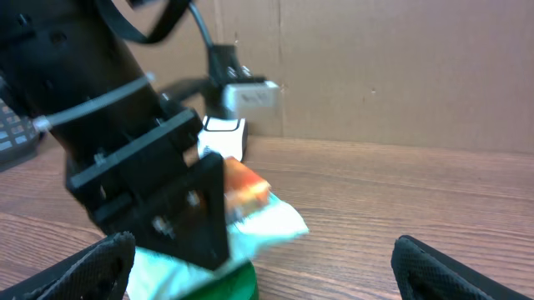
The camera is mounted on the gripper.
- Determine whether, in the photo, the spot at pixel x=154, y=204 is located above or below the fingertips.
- In the photo, the spot at pixel x=154, y=204 is above the fingertips.
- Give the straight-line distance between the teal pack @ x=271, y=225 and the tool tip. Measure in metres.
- My estimate: 0.105 m.
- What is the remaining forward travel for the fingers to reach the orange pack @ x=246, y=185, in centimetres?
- The orange pack @ x=246, y=185: 9.8 cm.
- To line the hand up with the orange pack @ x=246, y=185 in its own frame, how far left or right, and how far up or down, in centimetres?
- Shift 1.4 cm left and 3.6 cm down.
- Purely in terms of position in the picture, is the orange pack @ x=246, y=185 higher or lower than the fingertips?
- In the picture, the orange pack @ x=246, y=185 appears higher than the fingertips.
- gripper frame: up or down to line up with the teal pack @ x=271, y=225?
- Move the gripper down.
